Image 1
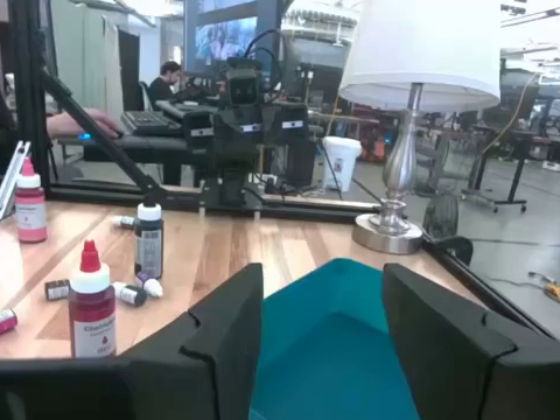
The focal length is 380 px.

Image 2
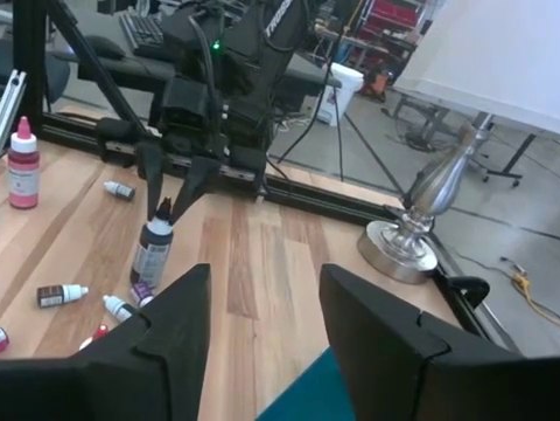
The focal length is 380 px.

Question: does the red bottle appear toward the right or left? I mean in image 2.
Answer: left

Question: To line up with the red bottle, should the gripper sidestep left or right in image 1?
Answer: left

